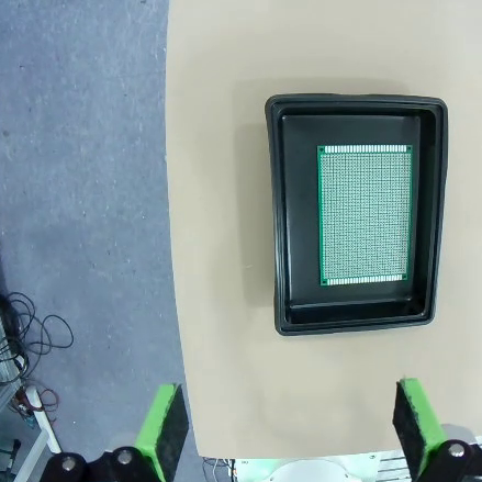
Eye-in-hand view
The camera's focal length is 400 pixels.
Measured across, the BCB comes to 0.08m.
The longest side of the BCB is approximately 0.12m.
